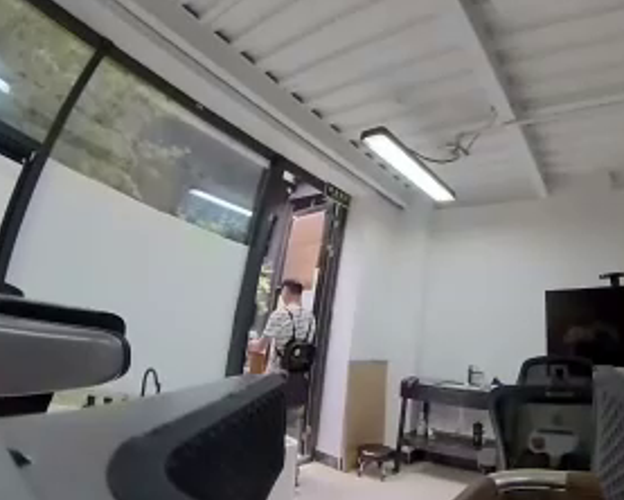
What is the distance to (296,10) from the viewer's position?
5.969ft

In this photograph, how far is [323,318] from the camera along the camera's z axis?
3.625 metres

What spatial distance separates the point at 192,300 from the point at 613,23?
3477 mm

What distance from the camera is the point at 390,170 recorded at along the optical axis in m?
3.529

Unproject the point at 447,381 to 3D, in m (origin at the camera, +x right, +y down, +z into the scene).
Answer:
(1.299, 1.405, 3.252)

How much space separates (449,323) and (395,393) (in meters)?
0.965

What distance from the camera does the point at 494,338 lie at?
3.020 meters

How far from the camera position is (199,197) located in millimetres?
2798

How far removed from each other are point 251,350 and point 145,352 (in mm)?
926

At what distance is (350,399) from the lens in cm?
332.7

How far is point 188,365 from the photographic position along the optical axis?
2812mm

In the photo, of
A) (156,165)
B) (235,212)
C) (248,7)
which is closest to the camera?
(248,7)

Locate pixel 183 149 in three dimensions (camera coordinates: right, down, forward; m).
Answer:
(-1.019, -0.736, 2.667)

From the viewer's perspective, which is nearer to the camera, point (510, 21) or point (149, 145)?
point (510, 21)

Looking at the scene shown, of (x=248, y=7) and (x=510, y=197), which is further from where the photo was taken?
(x=510, y=197)

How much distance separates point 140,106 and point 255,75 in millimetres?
867

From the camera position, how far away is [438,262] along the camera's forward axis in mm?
3648

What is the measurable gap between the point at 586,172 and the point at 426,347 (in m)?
2.553

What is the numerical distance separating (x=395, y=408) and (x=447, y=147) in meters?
2.796

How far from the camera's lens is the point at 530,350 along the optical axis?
8.965ft

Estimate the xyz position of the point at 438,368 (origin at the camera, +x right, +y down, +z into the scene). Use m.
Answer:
(1.259, 1.298, 3.401)

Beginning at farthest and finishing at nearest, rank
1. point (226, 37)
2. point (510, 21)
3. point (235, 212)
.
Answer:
point (235, 212) > point (226, 37) > point (510, 21)

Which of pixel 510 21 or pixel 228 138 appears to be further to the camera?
pixel 228 138
